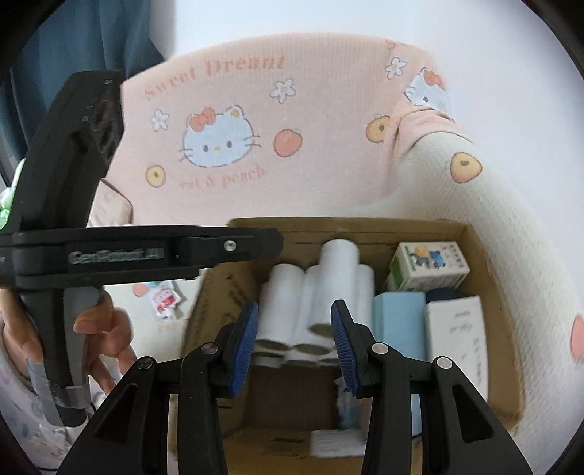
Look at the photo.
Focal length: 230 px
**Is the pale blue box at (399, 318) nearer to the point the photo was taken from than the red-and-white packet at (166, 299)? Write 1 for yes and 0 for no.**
1

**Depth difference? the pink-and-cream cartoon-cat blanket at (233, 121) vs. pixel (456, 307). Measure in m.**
0.239 m.

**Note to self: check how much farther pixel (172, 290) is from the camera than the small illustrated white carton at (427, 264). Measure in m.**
0.193 m.

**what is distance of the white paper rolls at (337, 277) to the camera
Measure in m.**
0.229 m.

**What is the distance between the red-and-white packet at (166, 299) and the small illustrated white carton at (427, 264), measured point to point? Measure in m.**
0.457 m.

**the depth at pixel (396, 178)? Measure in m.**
0.440 m.

